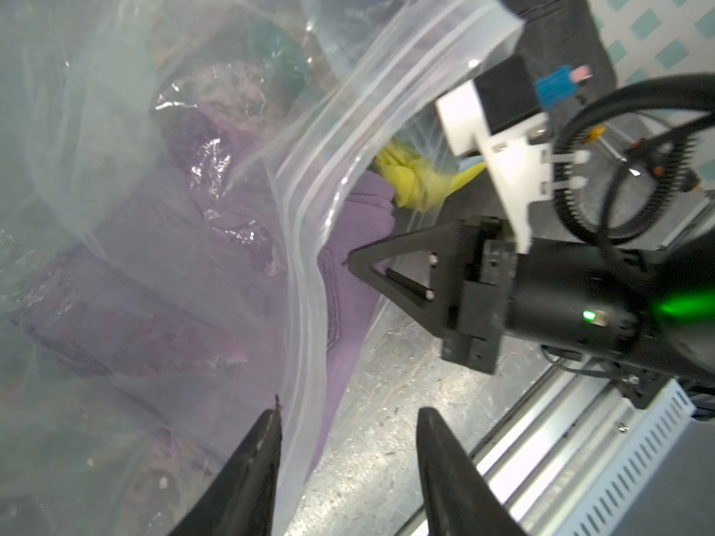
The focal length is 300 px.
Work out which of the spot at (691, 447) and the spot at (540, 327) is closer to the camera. spot at (540, 327)
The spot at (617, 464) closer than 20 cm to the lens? no
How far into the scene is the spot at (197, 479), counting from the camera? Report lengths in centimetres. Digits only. 24.7
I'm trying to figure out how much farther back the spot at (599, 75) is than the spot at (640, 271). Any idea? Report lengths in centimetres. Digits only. 16.7
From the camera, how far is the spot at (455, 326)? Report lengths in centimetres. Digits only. 17.5
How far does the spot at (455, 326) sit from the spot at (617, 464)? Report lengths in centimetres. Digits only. 31.9
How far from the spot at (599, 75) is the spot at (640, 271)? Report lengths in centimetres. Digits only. 27.5
